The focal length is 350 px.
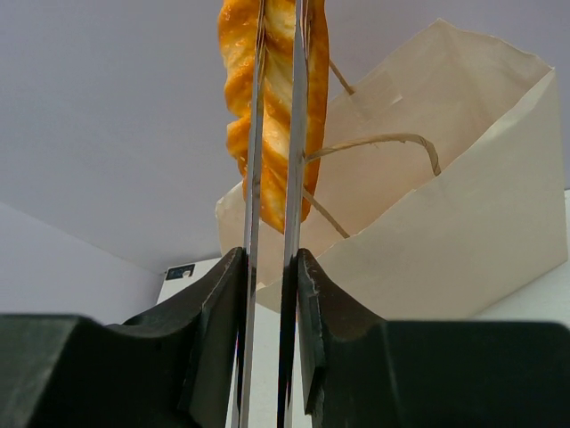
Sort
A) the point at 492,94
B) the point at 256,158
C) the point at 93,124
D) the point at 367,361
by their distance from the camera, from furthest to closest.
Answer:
1. the point at 93,124
2. the point at 492,94
3. the point at 256,158
4. the point at 367,361

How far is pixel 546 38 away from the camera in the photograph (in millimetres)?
309

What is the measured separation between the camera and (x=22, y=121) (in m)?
0.513

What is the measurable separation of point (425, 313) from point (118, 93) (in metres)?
0.461

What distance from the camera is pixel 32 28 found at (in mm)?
388

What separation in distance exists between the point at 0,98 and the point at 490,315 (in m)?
0.716

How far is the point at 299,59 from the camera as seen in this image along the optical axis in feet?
0.482

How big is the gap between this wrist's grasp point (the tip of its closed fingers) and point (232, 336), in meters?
0.043

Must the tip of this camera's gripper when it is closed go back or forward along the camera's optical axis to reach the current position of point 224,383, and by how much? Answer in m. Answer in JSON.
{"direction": "back", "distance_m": 0.050}

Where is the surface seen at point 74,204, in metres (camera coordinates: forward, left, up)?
(0.700, 0.427, 0.029)

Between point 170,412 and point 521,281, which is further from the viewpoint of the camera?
point 521,281

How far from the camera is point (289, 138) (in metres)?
0.158

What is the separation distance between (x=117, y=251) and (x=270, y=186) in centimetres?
83.2

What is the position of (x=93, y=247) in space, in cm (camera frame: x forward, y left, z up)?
(85.1, 47.0, -6.9)

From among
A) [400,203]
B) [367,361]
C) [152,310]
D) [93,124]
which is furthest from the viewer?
[93,124]

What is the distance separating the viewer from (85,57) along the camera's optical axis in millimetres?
410

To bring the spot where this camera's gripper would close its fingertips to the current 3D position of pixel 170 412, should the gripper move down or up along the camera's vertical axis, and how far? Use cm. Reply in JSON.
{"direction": "down", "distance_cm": 1.8}

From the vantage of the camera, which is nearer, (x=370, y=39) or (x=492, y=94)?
(x=492, y=94)

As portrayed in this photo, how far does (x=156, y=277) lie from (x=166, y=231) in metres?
0.273

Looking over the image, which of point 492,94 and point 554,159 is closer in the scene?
point 554,159

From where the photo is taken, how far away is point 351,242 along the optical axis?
0.816ft

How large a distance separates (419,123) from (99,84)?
39.0cm

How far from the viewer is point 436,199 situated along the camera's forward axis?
242mm

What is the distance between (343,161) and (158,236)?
55.2cm

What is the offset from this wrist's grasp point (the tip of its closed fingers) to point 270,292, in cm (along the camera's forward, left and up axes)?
(11.9, 0.5, -4.0)

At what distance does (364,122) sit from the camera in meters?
0.344

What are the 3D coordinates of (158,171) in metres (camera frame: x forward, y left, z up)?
(0.579, 0.210, 0.079)
